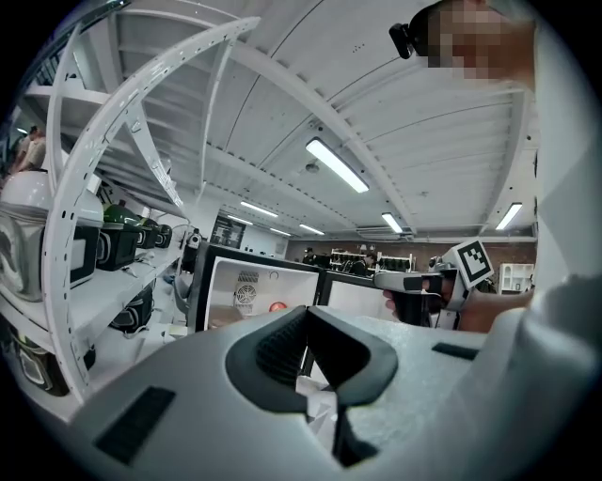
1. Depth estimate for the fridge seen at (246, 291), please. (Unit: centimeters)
About 55.5 cm
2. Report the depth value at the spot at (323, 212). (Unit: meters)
About 3.975 m
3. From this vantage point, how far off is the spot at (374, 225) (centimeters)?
About 433.3 cm
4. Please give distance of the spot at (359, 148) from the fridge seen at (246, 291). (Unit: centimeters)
About 190.2 cm
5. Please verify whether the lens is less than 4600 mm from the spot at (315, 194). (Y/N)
Y
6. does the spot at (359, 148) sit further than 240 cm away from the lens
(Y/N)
N
